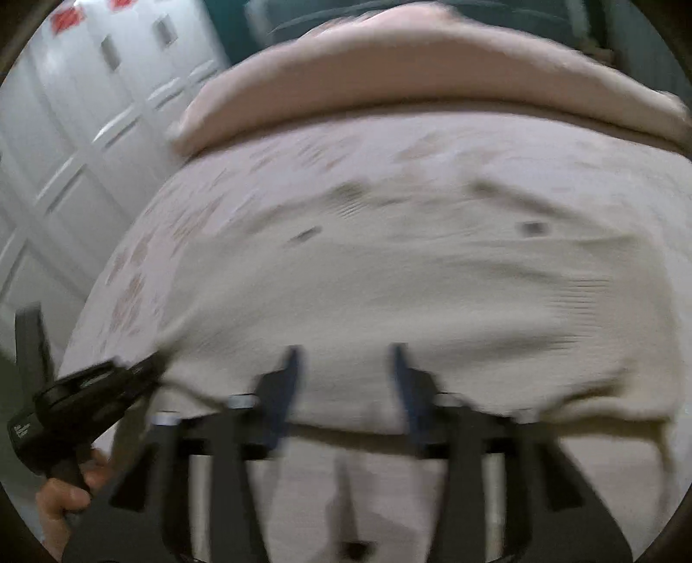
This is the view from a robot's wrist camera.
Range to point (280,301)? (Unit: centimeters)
21.8
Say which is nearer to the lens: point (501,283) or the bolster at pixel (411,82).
point (501,283)
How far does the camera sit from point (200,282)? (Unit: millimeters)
260
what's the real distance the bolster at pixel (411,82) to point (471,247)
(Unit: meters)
0.413
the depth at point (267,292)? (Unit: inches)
8.9
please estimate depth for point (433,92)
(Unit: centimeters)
40.8
